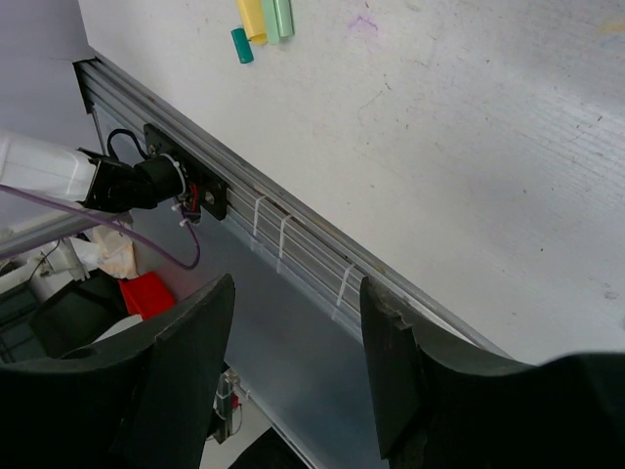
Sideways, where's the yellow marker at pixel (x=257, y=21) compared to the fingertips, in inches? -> That's 1.7 in to the left.
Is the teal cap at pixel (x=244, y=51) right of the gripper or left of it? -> I'm going with left.
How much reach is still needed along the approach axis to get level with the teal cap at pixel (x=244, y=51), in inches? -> Approximately 11.4 in.
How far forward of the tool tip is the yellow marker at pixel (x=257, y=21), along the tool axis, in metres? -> That'd be 0.272 m.
